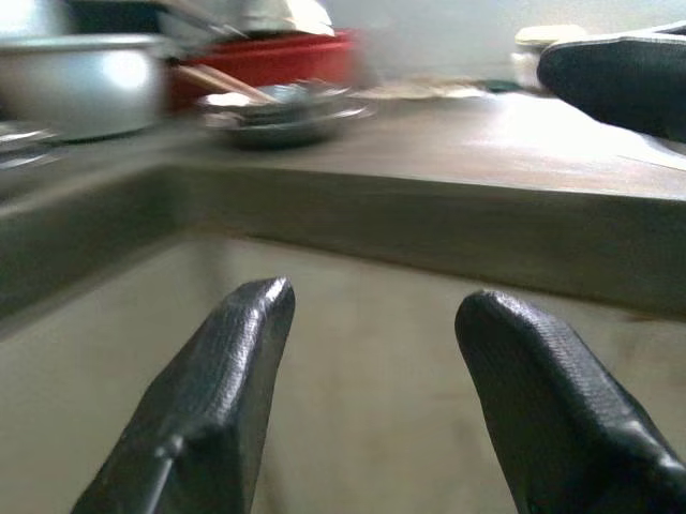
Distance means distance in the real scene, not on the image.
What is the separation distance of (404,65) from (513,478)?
0.905 meters

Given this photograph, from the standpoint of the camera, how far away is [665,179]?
0.284m

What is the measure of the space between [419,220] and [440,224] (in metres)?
0.017

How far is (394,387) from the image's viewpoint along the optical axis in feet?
1.591

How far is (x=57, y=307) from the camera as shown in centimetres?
37.9

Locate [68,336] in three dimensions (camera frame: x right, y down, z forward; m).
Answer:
(-0.251, 0.070, 0.393)

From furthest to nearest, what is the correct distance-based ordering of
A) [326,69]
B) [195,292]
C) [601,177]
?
[326,69] > [195,292] > [601,177]

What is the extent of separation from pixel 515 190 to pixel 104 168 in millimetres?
384

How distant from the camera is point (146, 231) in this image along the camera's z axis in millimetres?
440

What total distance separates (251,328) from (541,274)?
0.942 ft

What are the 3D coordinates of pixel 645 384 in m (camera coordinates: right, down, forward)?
(0.230, 0.097, 0.334)

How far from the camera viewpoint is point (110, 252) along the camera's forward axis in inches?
16.19

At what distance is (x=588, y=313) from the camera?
32.1 centimetres

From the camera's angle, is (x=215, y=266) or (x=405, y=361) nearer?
(x=405, y=361)

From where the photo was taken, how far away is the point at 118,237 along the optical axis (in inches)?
16.32

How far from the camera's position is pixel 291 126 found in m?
0.425

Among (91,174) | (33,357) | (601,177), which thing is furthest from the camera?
(91,174)

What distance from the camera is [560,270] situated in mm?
305

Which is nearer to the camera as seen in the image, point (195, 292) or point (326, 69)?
point (195, 292)

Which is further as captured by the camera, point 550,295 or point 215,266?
point 215,266

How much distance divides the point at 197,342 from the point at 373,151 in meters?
0.359

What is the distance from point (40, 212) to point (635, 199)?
1.416 ft

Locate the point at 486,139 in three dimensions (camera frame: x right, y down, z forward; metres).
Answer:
(0.134, -0.114, 0.417)
